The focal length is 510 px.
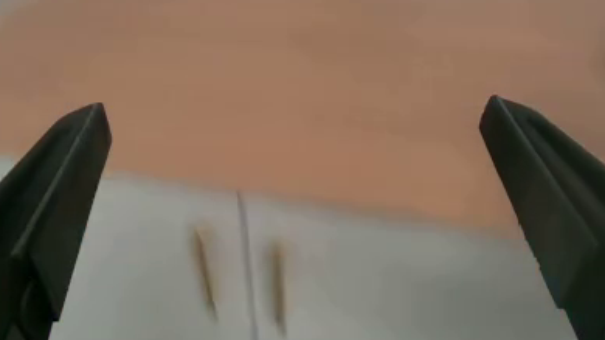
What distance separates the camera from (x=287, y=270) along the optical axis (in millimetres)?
547

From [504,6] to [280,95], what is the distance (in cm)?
35.7

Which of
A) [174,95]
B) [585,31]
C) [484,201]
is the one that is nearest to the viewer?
[484,201]

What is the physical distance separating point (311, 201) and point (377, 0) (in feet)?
1.214

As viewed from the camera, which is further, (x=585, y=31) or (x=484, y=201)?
(x=585, y=31)

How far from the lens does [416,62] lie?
0.569 meters

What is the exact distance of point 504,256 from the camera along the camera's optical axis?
18.08 inches

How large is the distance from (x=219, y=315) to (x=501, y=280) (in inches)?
13.94

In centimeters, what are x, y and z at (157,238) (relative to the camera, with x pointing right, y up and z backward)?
(-16.0, -7.5, -54.7)

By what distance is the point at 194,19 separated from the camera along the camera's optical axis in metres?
0.634

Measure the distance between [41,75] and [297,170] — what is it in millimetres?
325

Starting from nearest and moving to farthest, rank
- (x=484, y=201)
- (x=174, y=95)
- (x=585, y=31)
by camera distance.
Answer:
(x=484, y=201)
(x=174, y=95)
(x=585, y=31)

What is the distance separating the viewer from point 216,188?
439 mm

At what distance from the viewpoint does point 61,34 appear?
60.3cm

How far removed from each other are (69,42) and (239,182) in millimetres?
328

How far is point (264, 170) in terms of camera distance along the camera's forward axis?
44.2cm

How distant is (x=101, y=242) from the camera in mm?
577

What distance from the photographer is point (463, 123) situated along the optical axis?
1.617ft

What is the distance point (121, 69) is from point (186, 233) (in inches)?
7.87

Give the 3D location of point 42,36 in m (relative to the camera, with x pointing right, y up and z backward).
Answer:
(-0.330, 0.169, -0.604)

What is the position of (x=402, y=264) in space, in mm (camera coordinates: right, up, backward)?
(94, -90, -500)

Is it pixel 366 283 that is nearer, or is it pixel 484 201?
pixel 484 201

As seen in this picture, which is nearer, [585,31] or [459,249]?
[459,249]
